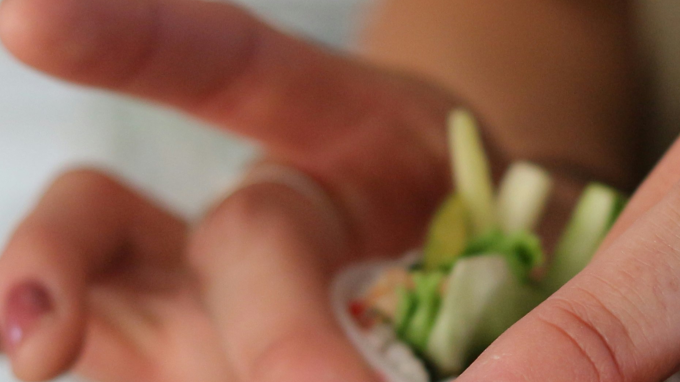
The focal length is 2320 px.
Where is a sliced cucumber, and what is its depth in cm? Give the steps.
Position in the image: (472, 169)
Edge pixels: (458, 107), (483, 228)
Size in the image = sqrt((483 - 458)**2 + (228 - 107)**2) = 124 px
True size ~ 1.9 cm
Distance from the camera = focal length * true size / size in the image = 2320 * 1.9 / 124 = 35.5 cm
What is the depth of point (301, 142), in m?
0.38
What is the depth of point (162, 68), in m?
0.35
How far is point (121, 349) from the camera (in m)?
0.39
